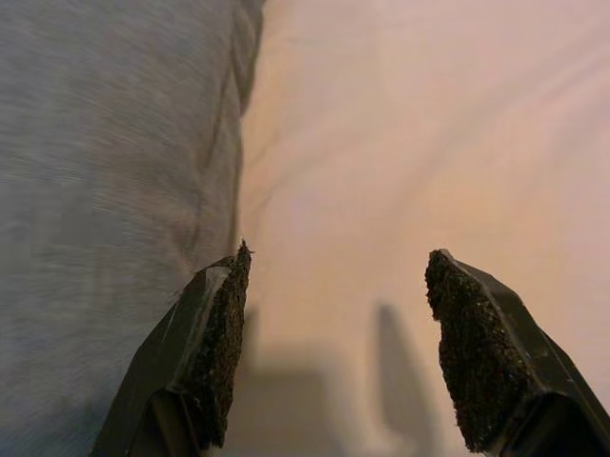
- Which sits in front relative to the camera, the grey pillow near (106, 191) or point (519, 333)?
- point (519, 333)
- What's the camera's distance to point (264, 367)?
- 16.1 centimeters
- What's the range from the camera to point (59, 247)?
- 9.6 centimeters
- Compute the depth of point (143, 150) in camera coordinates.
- 12.2 centimeters
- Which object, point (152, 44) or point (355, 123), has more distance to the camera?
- point (355, 123)
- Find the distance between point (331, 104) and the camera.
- 23.3 centimeters
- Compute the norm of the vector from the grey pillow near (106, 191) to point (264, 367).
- 9.5 centimeters
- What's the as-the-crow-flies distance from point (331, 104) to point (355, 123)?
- 2.3 centimeters
